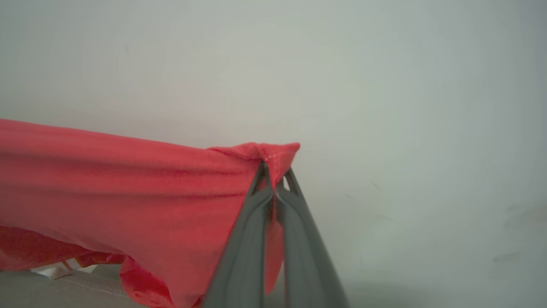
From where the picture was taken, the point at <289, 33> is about 179 mm away.
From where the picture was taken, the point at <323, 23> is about 173 mm away.
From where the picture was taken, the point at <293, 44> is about 182 mm away.
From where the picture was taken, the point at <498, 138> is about 203 mm away.
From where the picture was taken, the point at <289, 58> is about 188 mm away.
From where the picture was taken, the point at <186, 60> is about 195 mm away.
